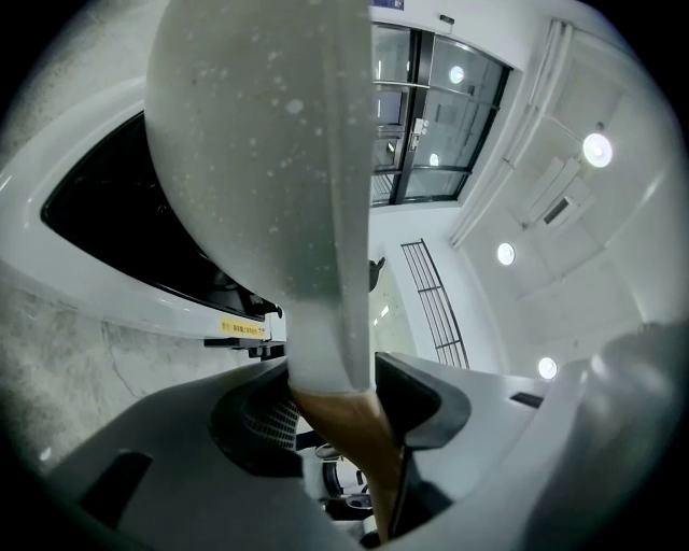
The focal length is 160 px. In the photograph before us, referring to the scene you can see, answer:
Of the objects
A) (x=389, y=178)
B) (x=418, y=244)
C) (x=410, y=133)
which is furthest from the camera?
(x=418, y=244)

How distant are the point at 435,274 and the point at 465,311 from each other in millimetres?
1325

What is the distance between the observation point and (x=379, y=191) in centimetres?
341.9

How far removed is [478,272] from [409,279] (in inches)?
94.30

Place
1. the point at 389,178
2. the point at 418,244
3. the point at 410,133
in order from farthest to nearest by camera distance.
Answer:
the point at 418,244
the point at 389,178
the point at 410,133

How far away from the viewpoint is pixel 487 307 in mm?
3753

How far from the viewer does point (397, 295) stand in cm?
421.5

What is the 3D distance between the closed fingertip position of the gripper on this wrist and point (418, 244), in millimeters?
5271

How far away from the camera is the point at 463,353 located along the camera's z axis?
3.322 meters

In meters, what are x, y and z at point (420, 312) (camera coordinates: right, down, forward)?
(1.989, 0.910, 3.777)

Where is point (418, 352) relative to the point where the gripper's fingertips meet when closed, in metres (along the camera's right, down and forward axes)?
(1.800, 1.727, 3.277)

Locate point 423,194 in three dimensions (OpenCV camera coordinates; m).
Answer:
(2.124, -2.109, 3.650)

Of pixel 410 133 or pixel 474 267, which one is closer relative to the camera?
pixel 410 133

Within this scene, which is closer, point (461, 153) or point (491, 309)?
point (461, 153)

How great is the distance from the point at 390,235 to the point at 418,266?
1213 mm

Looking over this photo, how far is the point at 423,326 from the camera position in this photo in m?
3.631

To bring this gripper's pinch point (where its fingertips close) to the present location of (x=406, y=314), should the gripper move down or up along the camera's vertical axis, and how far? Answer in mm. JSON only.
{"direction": "down", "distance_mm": 897}

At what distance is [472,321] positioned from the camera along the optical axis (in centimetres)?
363.3

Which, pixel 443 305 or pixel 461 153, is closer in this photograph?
pixel 461 153

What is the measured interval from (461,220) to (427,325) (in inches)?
127.84

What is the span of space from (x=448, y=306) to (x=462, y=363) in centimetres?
152.5

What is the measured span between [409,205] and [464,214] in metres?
1.827

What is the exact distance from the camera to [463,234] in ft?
13.320

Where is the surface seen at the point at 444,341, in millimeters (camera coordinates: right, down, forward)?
(2576, 1634, 3502)

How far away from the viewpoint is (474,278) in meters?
4.146

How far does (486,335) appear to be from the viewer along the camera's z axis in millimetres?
3443
